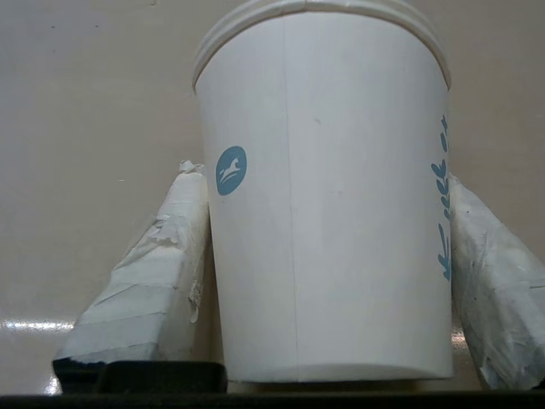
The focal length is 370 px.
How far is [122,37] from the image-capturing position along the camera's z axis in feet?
0.602

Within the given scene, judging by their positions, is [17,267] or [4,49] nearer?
[17,267]

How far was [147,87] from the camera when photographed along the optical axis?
0.544 ft

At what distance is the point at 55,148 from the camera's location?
15.1 cm

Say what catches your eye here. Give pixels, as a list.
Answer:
- cup [322,192]

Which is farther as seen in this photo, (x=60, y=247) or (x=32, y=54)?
(x=32, y=54)

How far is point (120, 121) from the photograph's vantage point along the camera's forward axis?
0.156 m

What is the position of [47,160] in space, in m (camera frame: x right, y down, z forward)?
(-0.087, -0.017, 0.148)

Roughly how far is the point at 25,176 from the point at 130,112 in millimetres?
47

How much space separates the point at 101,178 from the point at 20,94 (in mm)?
64

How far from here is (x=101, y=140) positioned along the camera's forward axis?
0.498ft

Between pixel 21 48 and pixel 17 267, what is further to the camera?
pixel 21 48

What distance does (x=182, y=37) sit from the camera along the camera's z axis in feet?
0.596

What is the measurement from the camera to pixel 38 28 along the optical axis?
0.189 m

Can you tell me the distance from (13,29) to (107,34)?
0.048 metres

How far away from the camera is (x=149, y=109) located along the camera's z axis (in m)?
0.159

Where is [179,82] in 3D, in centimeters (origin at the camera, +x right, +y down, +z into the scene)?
(-4.1, -5.4, 16.7)

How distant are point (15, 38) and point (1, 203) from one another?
0.096m
